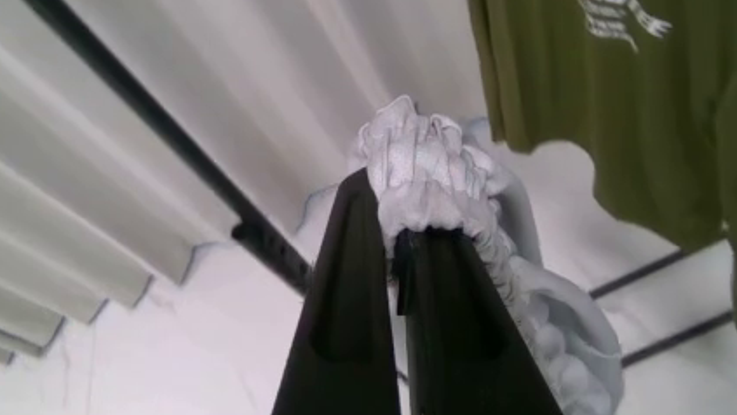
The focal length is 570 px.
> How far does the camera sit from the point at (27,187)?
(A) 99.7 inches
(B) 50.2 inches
B
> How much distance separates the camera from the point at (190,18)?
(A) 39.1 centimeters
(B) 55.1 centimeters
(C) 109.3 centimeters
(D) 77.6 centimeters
C
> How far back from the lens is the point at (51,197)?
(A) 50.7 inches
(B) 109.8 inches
A
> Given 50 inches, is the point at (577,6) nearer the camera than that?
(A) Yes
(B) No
A
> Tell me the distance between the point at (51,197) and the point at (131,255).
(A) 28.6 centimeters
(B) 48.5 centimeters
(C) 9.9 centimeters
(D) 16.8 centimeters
A
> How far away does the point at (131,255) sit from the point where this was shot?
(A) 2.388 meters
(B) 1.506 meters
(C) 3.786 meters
B
